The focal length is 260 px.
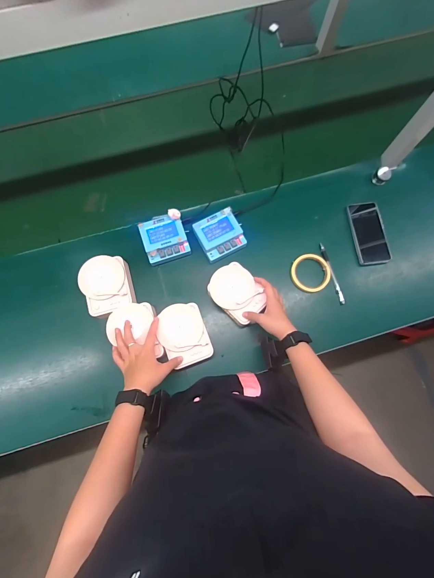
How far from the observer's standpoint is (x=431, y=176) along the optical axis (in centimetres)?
70.7

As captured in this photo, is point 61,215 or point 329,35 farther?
point 329,35

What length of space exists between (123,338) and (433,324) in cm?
122.4

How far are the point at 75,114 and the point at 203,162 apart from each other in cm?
38.6

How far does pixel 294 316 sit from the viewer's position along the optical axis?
631mm

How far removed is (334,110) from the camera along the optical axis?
0.641 metres

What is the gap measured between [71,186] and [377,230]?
2.695ft

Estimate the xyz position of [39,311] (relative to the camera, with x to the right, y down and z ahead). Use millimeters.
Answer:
(-430, 54, 640)

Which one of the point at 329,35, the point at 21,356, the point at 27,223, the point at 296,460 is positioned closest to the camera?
the point at 296,460

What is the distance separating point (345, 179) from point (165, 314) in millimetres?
602

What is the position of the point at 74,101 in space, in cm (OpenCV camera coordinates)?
(-46.9, -61.8, 87.3)

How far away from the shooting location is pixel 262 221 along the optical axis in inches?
26.53

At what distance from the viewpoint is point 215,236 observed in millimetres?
631

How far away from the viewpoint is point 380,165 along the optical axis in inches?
28.11

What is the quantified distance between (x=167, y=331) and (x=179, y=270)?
0.158 m

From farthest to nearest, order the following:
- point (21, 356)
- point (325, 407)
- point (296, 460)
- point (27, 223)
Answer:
point (27, 223), point (21, 356), point (325, 407), point (296, 460)

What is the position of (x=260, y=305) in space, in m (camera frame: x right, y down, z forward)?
(0.099, 0.037, 0.594)

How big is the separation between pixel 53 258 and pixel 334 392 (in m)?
0.687

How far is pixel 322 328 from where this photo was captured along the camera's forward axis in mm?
621

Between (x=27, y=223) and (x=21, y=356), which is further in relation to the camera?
(x=27, y=223)

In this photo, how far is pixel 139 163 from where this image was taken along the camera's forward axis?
2.431ft

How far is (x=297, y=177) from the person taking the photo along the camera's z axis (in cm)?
72.4
